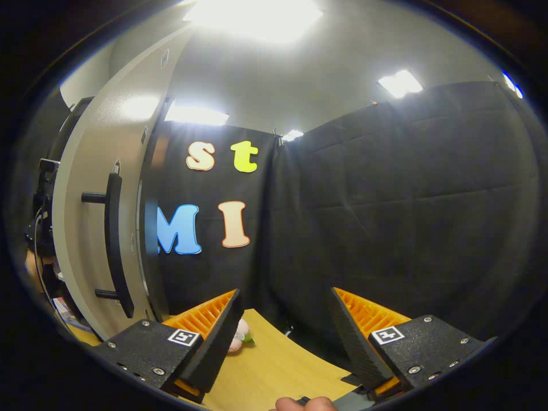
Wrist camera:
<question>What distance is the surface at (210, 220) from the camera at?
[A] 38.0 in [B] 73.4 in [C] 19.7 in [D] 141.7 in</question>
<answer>A</answer>
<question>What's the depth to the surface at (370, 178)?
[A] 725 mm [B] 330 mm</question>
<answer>A</answer>
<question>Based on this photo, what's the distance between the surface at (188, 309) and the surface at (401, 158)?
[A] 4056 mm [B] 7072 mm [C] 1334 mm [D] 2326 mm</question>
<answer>C</answer>
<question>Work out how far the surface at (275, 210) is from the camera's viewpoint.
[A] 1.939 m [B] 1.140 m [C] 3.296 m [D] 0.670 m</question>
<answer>B</answer>
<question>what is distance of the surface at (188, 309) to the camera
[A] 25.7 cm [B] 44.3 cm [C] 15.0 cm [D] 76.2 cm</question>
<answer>D</answer>
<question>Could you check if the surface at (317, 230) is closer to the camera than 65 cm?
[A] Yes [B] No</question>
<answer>B</answer>
